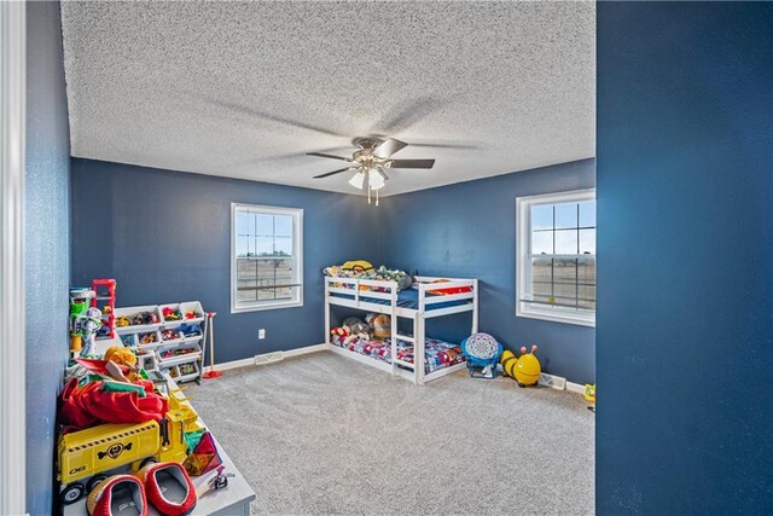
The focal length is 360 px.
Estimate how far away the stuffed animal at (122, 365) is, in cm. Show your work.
Endpoints: (123, 346), (123, 379)
Actual span: about 17.7 cm
Span in the image = 379 - 346 = 33 px
Depth = focal length * actual span / span in the image = 360 * 17.7 / 33 = 193.1 cm
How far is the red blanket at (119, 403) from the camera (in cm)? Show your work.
Endpoints: (59, 403), (168, 407)
Actual span: about 39.0 cm
Span in the image = sqrt((168 - 59)^2 + (407 - 403)^2) = 109 px
Depth = focal length * actual span / span in the image = 360 * 39.0 / 109 = 128.8 cm
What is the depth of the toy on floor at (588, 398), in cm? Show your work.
Endpoints: (589, 383), (589, 410)
Actual span: about 24.4 cm
Span in the image = 410 - 383 = 27 px
Depth = focal length * actual span / span in the image = 360 * 24.4 / 27 = 325.3 cm
